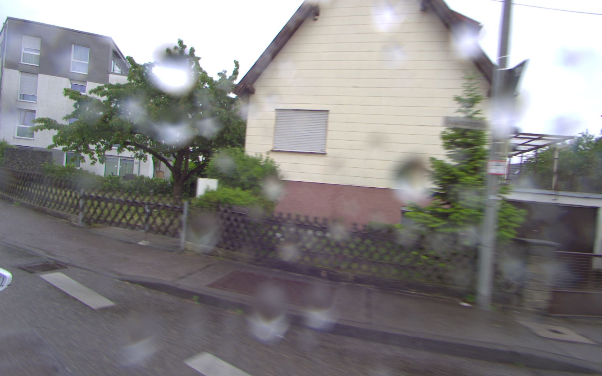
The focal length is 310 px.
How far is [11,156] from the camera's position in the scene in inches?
641

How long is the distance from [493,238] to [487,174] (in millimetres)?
1499

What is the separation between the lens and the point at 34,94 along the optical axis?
25.2m

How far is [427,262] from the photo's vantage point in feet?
16.0

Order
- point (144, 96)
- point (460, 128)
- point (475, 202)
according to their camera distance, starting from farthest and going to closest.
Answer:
point (144, 96), point (475, 202), point (460, 128)

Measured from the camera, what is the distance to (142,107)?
10912 millimetres

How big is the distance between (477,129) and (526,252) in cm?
200

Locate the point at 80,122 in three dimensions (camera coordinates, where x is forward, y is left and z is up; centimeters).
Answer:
(1040, 745, 239)

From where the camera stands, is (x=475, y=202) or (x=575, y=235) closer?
(x=475, y=202)

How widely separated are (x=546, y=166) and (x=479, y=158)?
1431 centimetres

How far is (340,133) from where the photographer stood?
9335 mm

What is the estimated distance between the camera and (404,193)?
8.91 metres

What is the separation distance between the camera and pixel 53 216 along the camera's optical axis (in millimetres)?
7628

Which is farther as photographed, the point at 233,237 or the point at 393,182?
the point at 393,182

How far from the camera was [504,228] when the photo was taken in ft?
18.8

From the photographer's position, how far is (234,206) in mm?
5628

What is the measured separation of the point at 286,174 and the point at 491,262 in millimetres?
6302

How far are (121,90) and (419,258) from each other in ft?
36.5

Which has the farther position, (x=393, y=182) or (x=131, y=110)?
(x=131, y=110)

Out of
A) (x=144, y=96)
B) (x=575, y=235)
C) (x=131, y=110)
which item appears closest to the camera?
(x=575, y=235)

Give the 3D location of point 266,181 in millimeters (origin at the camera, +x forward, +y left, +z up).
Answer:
(7316, 858, 331)

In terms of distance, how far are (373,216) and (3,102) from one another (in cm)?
3092

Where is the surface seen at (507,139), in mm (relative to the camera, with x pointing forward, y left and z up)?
(4738, -3137, 843)
